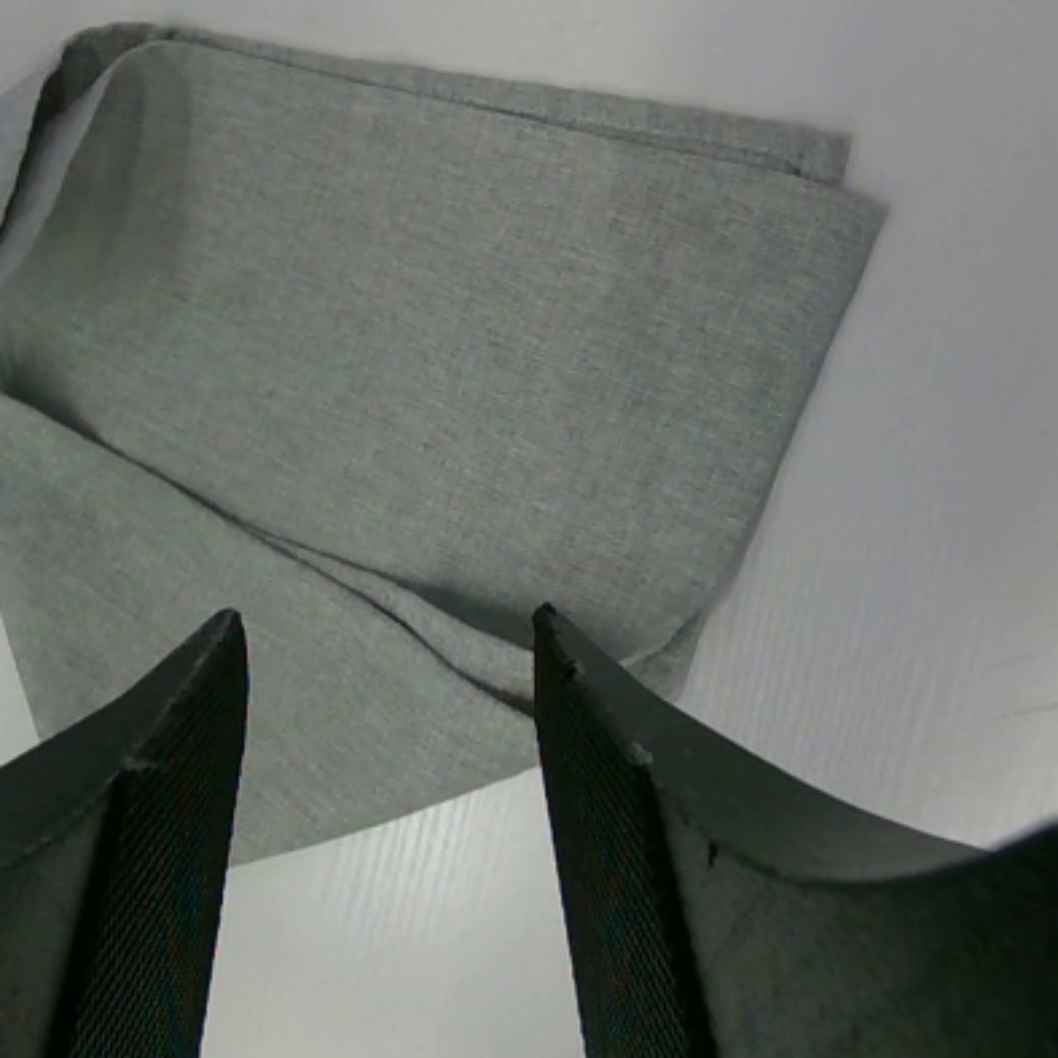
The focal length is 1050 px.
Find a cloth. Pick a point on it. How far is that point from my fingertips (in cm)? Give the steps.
Where the fingertips would meet: at (386, 625), depth ~ 14.9 cm
Cloth: at (371, 355), depth ~ 36.4 cm
Forward = object depth - fingertip depth = 36.4 - 14.9 = 21.5 cm
Right of the fingertips ~ -0.8 cm
Down from the fingertips ~ -6.3 cm
Total distance = sqrt(forward**2 + right**2 + down**2) = sqrt(21.5**2 + (-0.8)**2 + (-6.3)**2) = 22.4 cm
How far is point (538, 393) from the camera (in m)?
0.34
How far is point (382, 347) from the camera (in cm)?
36.3
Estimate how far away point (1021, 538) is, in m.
0.28
